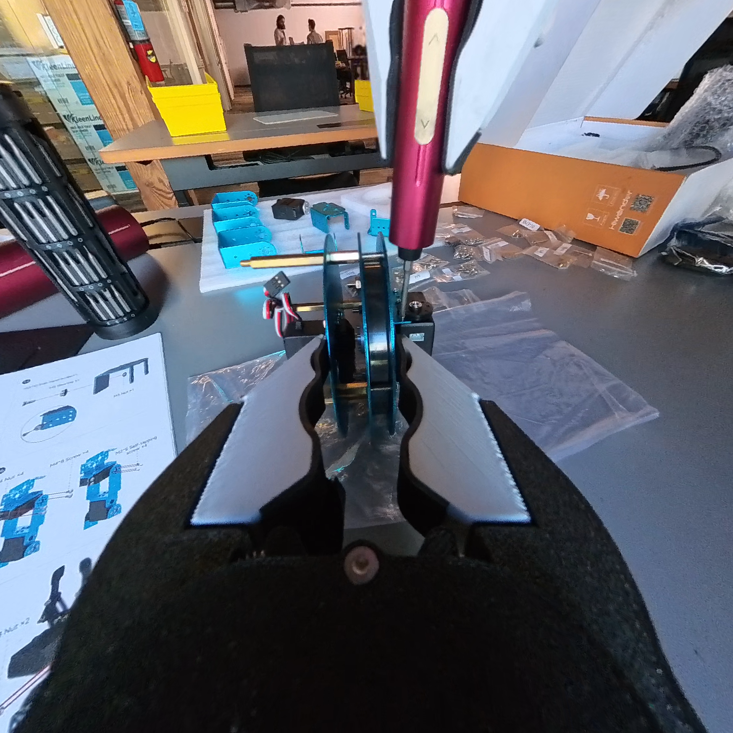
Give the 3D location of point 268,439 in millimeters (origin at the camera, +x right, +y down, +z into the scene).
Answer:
(-25, 19, 80)

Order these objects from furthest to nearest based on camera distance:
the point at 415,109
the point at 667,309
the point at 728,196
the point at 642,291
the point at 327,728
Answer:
the point at 728,196 > the point at 642,291 > the point at 667,309 > the point at 415,109 > the point at 327,728

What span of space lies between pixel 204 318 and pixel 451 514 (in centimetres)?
32.1

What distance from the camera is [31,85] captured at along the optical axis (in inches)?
103.98

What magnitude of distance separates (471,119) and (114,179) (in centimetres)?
449.2

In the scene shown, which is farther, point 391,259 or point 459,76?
point 391,259

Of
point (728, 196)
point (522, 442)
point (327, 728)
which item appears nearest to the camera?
point (327, 728)

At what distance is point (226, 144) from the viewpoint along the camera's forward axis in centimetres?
99.2

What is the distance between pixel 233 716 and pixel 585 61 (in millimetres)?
749

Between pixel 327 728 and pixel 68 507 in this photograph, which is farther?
pixel 68 507

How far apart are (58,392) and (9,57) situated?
170.39 inches

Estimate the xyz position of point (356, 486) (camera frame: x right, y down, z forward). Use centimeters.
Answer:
(-0.6, 7.1, 18.3)

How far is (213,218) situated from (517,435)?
494 millimetres

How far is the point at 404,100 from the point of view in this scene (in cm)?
10.2

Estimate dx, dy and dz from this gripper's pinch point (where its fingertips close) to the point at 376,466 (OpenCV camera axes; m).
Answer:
(0.006, 0.076, 0.036)

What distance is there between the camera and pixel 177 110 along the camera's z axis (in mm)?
1033

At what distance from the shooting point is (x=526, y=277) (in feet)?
1.139

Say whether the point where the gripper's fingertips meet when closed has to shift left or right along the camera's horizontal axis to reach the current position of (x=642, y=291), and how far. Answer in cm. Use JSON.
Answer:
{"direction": "right", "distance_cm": 28.7}

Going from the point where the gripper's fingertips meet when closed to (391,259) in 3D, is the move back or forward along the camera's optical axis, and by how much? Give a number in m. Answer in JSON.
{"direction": "forward", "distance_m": 0.239}

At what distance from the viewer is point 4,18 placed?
2389 mm

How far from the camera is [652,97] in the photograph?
1.721ft

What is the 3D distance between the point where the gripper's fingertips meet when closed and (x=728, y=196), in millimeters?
598

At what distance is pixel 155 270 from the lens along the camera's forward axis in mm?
393

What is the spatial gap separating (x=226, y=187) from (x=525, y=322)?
268.7 cm

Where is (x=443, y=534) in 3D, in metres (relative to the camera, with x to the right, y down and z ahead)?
(0.015, 0.032, 0.059)

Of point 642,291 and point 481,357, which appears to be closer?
point 481,357

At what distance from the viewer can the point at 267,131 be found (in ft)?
3.570
